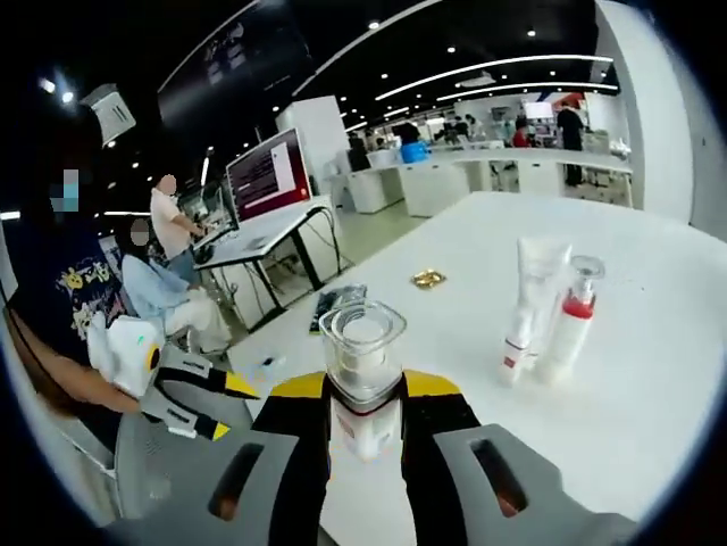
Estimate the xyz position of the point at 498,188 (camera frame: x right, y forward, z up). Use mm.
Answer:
(2116, 3274, 1293)

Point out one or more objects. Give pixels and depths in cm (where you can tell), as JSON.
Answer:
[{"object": "red-collared bottle", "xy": [570, 320]}, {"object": "clear-capped bottle", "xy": [362, 369]}, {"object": "white tube", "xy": [528, 305], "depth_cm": 20.6}]

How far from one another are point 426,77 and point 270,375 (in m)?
6.038

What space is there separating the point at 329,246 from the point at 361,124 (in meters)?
4.364

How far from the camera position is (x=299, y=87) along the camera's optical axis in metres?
3.390

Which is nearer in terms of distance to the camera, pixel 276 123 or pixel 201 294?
pixel 201 294

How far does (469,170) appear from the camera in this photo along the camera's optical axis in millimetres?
2664

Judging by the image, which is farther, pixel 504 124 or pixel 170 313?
pixel 504 124

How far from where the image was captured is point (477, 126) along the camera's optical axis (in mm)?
4505

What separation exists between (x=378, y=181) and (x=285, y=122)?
253.8 cm

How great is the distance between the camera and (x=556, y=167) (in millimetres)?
1469

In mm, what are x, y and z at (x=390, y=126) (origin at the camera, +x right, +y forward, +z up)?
(571, 4894, 3317)

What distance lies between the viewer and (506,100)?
12.375 feet

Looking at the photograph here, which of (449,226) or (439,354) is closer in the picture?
(439,354)

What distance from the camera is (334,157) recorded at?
4.390 metres

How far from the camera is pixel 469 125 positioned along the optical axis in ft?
15.131

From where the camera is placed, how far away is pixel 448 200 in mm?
2724

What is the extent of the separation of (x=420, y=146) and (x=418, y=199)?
2.425ft
